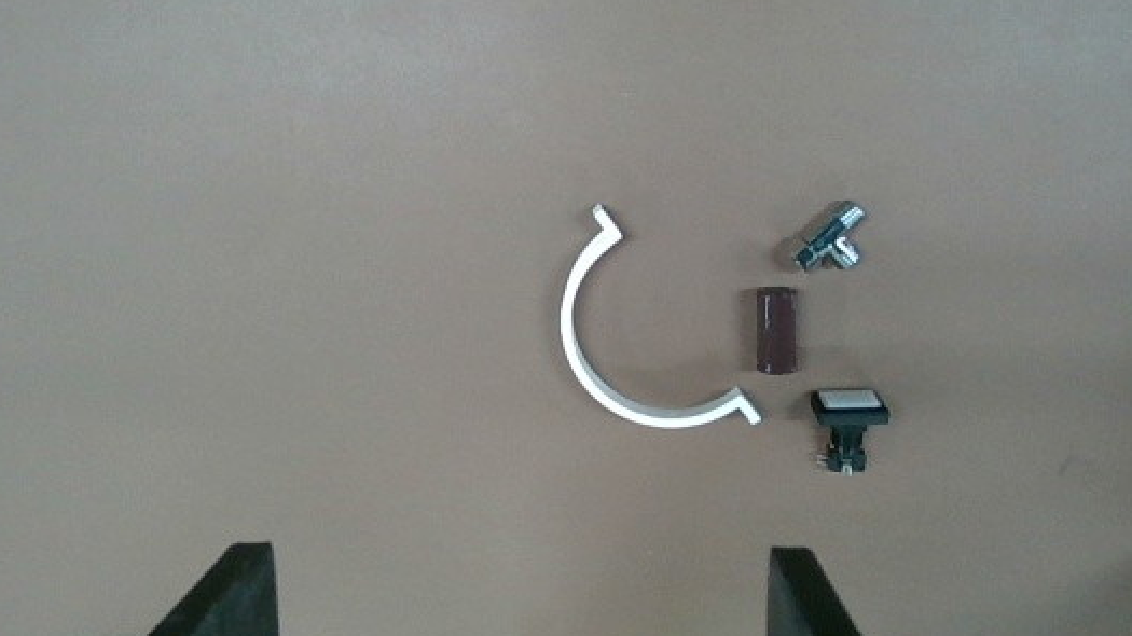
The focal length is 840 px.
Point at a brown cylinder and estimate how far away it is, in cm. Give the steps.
Position in the image: (775, 300)
Edge pixels: (777, 287), (777, 374)
Size in pixels = 374 - 287 = 87 px
True size ≈ 6.4 cm
Depth = focal length × true size / size in pixels = 840 × 6.4 / 87 = 61.8 cm
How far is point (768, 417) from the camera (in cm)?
64.2
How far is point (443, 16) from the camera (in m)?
0.602
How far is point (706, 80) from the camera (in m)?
0.601
